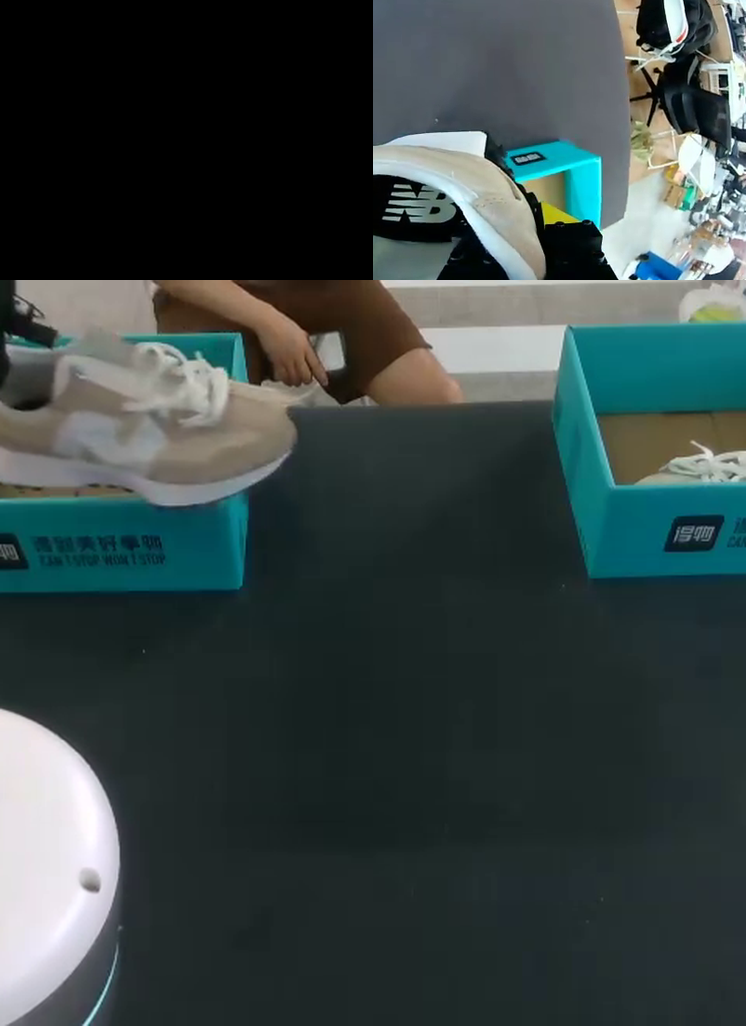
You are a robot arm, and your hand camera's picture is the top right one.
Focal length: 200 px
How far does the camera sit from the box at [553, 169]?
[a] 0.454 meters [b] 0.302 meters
[b]
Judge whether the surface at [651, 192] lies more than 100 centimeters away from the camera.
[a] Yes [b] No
[a]
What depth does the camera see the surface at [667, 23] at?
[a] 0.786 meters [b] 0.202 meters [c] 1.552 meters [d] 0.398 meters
[a]
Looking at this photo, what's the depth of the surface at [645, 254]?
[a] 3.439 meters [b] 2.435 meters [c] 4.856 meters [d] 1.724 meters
[b]
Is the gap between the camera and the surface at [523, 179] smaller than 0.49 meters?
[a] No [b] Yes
[b]
